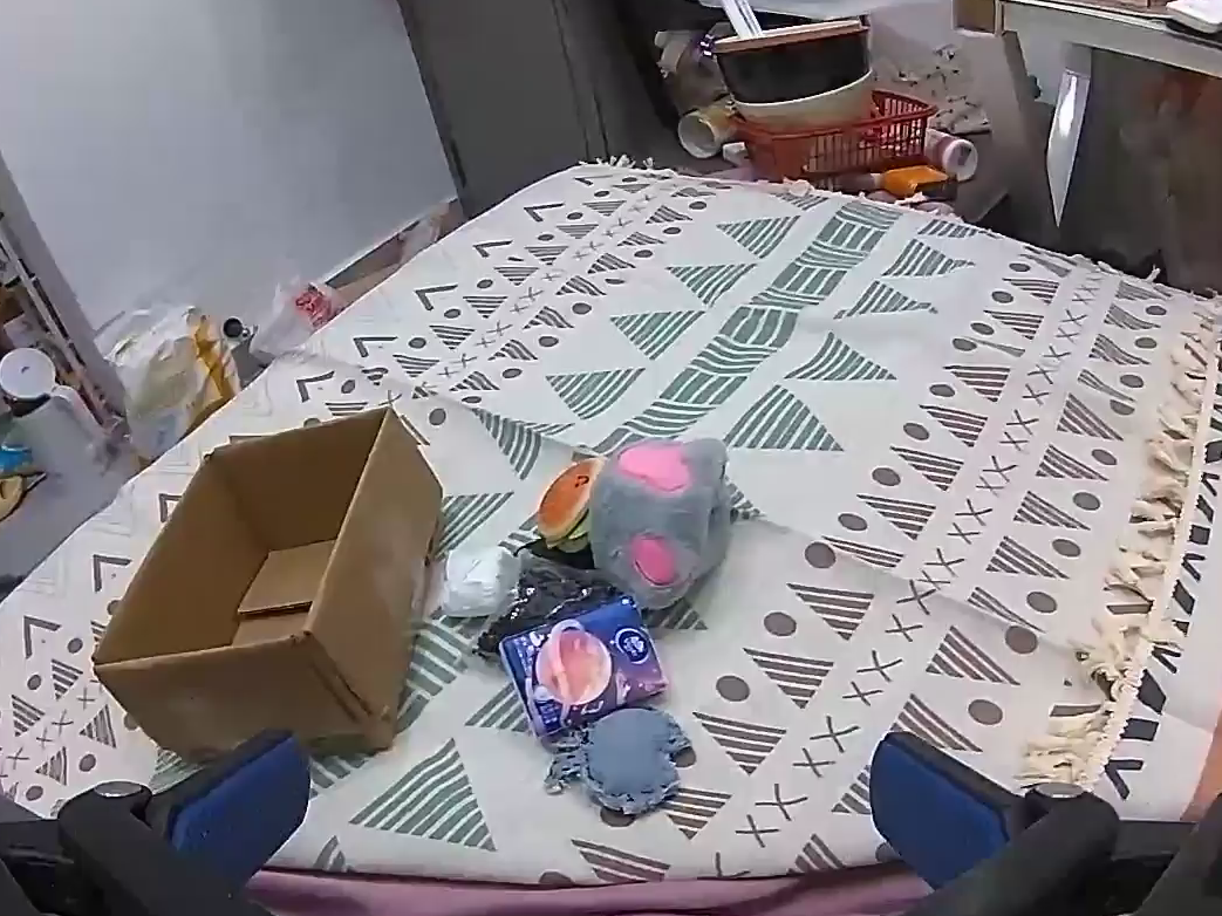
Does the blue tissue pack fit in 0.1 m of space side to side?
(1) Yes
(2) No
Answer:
1
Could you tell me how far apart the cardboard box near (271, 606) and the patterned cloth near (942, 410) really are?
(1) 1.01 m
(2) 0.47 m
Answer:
2
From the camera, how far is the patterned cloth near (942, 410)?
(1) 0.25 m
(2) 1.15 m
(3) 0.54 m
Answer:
3
